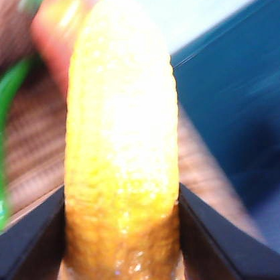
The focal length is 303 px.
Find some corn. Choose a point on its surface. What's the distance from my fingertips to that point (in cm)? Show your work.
Where the fingertips would meet: pixel (125, 192), depth: about 12.3 cm
Corn: pixel (122, 146), depth: about 9.1 cm
Forward = object depth - fingertip depth = 9.1 - 12.3 = -3.2 cm
Right of the fingertips: about -0.1 cm
Down from the fingertips: about -2.2 cm
Distance = sqrt(forward^2 + right^2 + down^2) = sqrt((-3.2)^2 + (-0.1)^2 + (-2.2)^2) = 3.9 cm
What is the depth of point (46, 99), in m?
0.28
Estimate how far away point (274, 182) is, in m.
0.30
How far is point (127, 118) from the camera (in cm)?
9.4
